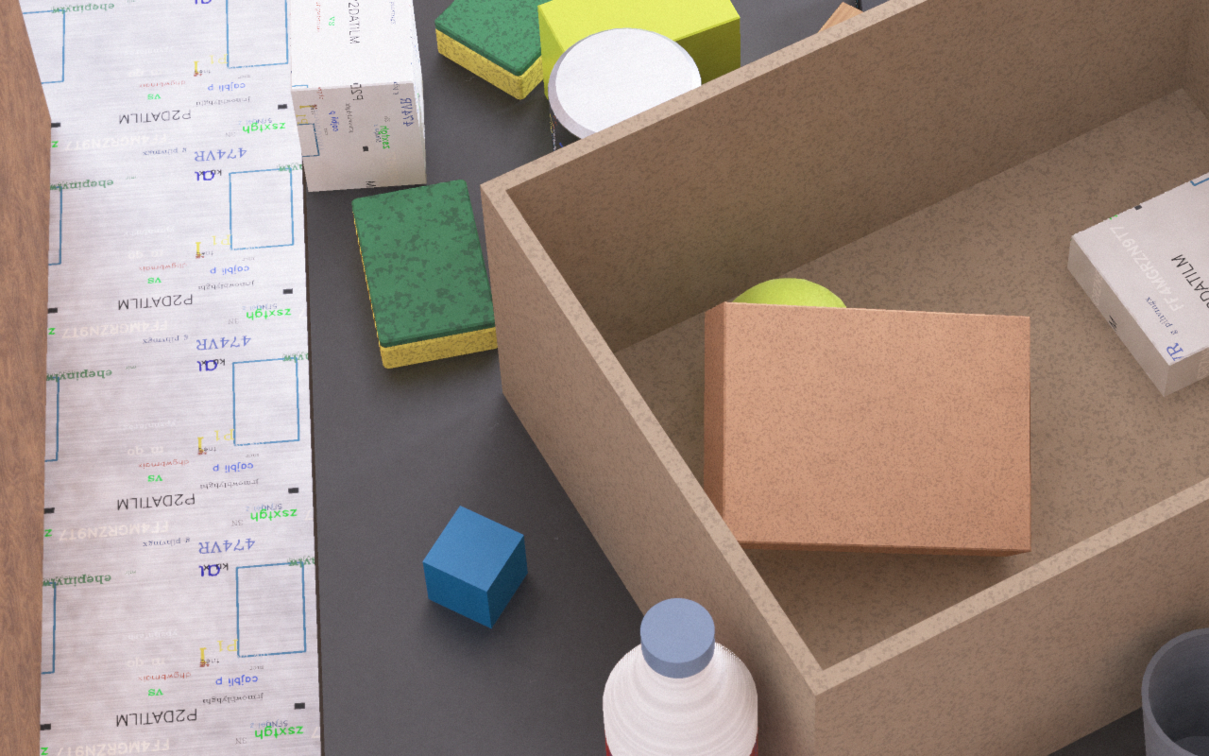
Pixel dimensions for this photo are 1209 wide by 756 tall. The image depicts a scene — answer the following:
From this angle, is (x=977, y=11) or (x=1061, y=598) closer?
(x=1061, y=598)

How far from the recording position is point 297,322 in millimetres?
2567

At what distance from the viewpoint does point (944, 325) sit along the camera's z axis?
1.616 metres

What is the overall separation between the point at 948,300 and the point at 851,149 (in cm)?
9.8

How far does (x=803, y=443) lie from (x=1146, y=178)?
0.286 meters

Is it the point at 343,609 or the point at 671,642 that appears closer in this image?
the point at 671,642

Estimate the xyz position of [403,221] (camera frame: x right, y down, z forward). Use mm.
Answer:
(-100, -78, 1741)

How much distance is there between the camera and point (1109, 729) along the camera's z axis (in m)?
1.597

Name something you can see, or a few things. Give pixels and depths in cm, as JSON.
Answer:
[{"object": "cube", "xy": [475, 566], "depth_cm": 161.8}, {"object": "box", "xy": [357, 93], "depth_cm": 172.0}]

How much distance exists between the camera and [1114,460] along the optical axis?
167.4cm

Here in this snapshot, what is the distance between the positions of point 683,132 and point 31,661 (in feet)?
3.056

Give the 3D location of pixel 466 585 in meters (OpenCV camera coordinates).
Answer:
(-0.064, 0.096, 1.616)

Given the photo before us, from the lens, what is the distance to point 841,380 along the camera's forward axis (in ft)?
5.251

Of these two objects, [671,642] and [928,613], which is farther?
[928,613]

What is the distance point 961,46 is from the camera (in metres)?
1.666

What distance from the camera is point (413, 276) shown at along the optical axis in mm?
1722

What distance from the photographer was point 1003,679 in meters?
1.502

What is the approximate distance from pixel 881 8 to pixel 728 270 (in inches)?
6.55
